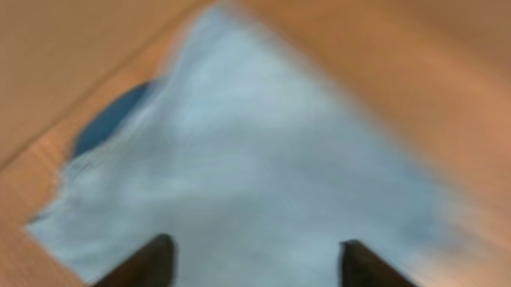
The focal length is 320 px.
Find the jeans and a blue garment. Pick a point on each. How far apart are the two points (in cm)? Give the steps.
Jeans: at (259, 156), depth ≈ 31.7 cm
Blue garment: at (105, 127), depth ≈ 32.7 cm
Difference across the image ≈ 16.1 cm
Depth difference = 32.7 − 31.7 = 1.0 cm
Straight-line distance = √(difference across the image² + depth difference²) = √(16.1² + 1.0²) = 16.1 cm
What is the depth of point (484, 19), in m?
0.34
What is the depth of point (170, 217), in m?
0.30
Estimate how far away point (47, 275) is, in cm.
29.1
